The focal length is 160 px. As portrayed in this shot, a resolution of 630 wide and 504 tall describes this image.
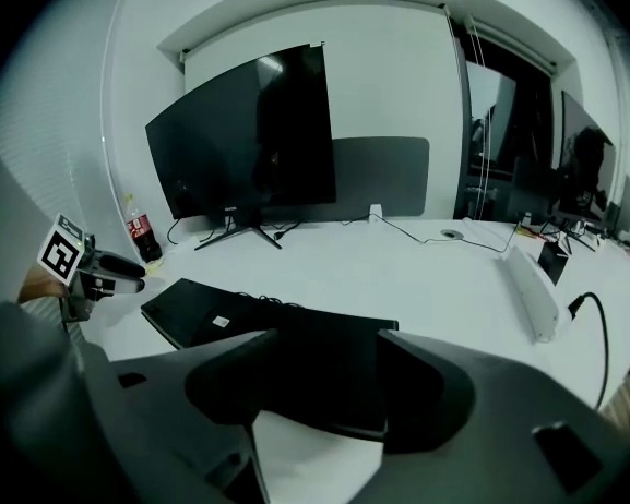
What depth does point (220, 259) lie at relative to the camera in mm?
429

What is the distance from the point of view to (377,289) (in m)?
0.26

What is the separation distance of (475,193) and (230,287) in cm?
112.4

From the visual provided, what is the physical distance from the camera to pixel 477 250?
302 mm

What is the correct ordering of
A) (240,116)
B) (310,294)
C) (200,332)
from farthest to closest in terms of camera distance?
(240,116)
(310,294)
(200,332)

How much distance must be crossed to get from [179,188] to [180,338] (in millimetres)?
535

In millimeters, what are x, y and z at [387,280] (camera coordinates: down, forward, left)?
(51, 272, -126)

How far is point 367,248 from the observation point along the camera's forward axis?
0.38 metres

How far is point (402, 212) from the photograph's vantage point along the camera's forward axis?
48.4cm

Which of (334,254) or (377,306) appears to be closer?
(377,306)

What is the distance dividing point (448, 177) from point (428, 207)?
16.6cm

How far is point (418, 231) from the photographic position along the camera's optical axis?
1.389 feet

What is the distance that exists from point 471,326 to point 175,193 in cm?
85.2

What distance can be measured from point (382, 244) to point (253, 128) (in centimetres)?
42.2

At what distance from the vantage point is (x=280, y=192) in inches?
16.38

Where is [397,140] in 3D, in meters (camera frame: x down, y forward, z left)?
(-0.316, 0.381, -0.228)

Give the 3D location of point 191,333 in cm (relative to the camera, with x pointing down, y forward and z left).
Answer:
(10.9, 18.4, 16.8)

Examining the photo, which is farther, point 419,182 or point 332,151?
point 419,182

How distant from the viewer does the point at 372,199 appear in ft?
1.59

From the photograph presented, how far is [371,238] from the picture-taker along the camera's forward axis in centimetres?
42.0

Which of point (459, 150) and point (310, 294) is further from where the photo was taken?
point (459, 150)

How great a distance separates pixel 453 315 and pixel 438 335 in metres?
0.05

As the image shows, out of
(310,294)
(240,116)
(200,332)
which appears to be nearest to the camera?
(200,332)
